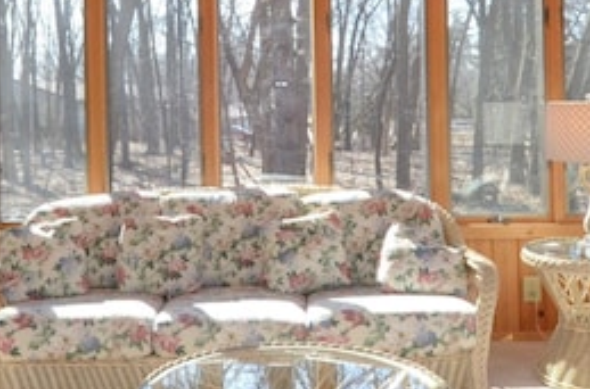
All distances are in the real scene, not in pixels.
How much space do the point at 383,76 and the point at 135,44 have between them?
1366 mm

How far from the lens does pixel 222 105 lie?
4459mm

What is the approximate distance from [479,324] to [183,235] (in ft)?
4.46

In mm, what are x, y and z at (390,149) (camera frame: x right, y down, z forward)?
(511, -255, 4507)

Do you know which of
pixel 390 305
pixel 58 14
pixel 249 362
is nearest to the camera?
pixel 249 362

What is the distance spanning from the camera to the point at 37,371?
11.2 feet

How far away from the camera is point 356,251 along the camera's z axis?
12.8ft

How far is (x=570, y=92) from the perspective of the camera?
4.45 m

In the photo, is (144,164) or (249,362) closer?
(249,362)

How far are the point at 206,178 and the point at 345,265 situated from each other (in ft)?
3.39

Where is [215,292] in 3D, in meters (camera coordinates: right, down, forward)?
(-0.36, 0.43, 3.76)

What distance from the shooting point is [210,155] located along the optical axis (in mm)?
4449

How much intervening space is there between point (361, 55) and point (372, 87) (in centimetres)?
18

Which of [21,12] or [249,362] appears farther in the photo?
[21,12]

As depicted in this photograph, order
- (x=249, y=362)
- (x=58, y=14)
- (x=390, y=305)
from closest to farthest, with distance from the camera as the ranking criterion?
(x=249, y=362), (x=390, y=305), (x=58, y=14)

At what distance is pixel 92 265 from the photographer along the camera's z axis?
12.5 feet

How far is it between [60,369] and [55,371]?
21 mm

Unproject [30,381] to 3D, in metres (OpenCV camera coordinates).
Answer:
(-1.08, 0.75, 3.43)

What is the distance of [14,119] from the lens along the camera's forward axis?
174 inches

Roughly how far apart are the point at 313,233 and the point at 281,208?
10.0 inches

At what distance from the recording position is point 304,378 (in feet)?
9.37

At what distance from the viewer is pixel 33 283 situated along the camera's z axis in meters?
3.60
